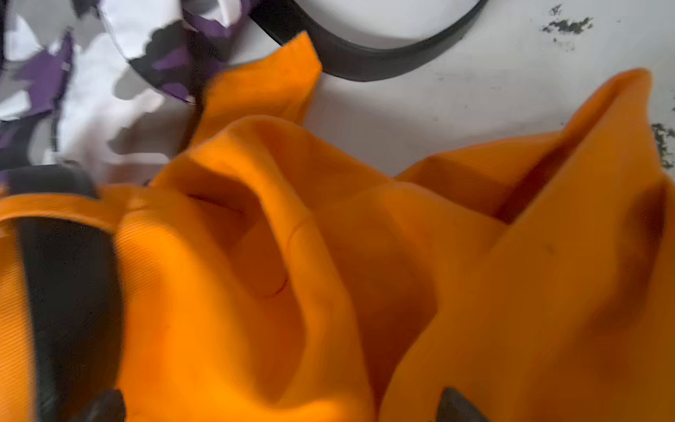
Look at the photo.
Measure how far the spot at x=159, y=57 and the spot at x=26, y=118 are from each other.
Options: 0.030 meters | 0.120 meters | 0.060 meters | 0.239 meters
0.120 meters

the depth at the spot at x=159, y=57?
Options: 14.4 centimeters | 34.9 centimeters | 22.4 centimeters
22.4 centimeters

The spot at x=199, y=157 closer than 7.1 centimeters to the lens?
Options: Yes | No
No

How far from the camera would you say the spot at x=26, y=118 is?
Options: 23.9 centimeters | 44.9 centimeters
23.9 centimeters

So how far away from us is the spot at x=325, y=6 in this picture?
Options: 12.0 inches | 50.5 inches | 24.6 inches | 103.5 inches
12.0 inches

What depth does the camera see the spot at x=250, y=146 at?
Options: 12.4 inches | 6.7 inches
6.7 inches

